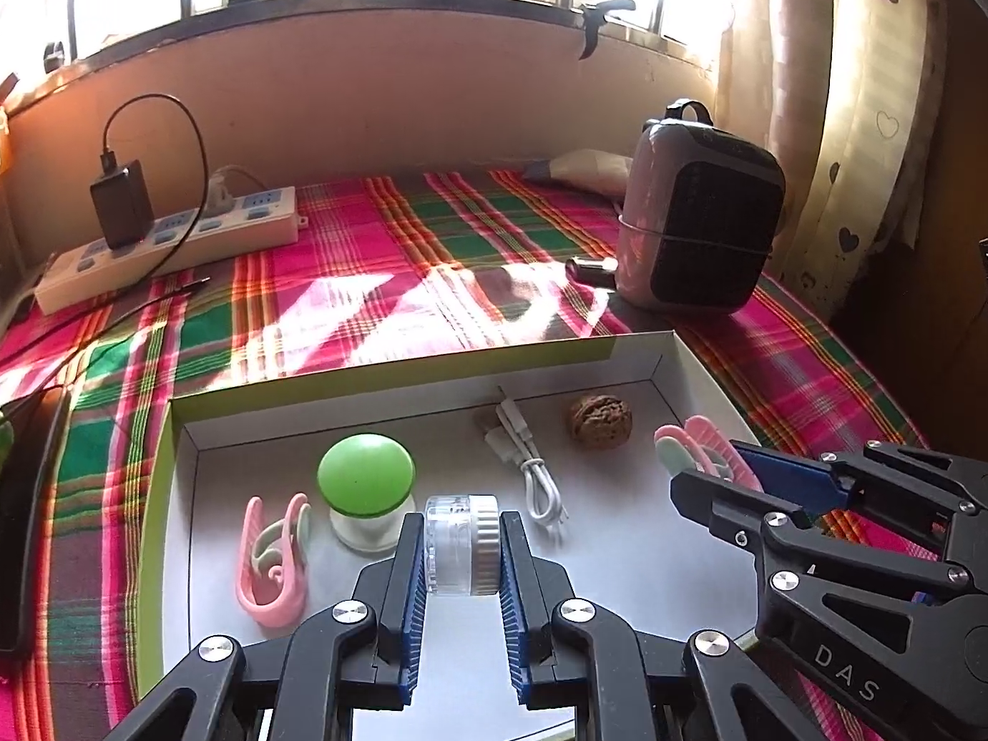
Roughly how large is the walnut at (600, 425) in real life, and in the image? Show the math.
Actual span ≈ 2.4 cm
Opposite edges: (600, 395), (600, 450)
Span in pixels = 450 - 395 = 55 px
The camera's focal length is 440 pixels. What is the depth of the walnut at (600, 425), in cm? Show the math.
Distance from the camera = focal length * actual span / span in pixels = 440 * 2.4 / 55 = 19.2 cm
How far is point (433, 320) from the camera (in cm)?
25.1
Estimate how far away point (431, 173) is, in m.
0.429
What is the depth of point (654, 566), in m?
0.159
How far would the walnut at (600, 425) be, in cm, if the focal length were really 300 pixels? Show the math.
Distance from the camera = focal length * actual span / span in pixels = 300 * 2.4 / 55 = 13.1 cm
